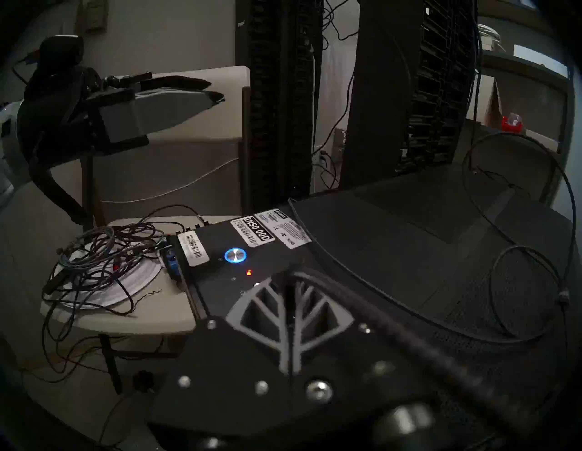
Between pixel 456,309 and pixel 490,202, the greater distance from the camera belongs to pixel 490,202.
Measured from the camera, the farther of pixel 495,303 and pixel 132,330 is pixel 132,330.
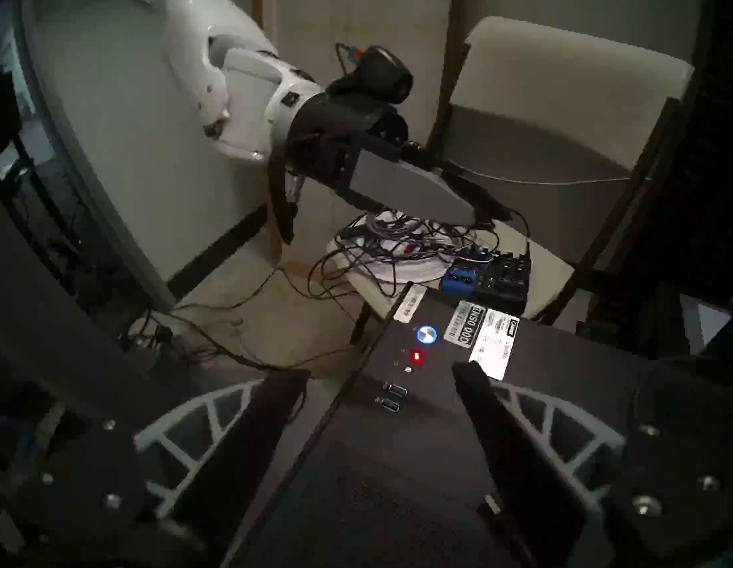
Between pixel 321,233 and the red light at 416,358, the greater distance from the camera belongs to pixel 321,233.
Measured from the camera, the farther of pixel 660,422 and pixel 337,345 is pixel 337,345.
